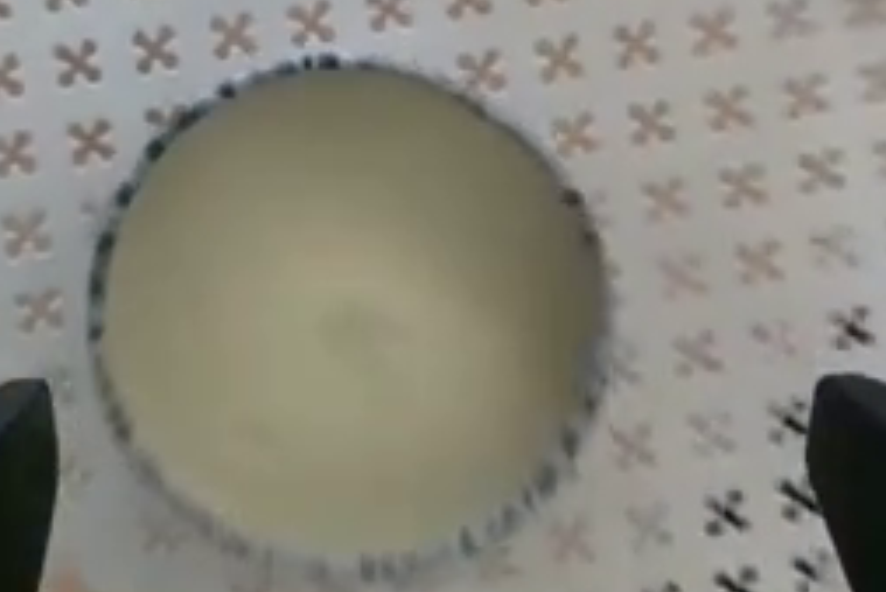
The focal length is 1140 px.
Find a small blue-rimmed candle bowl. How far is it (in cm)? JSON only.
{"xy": [351, 327], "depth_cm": 13.5}
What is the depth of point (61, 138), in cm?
16.3
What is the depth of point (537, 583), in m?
0.162
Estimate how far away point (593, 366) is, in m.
0.133
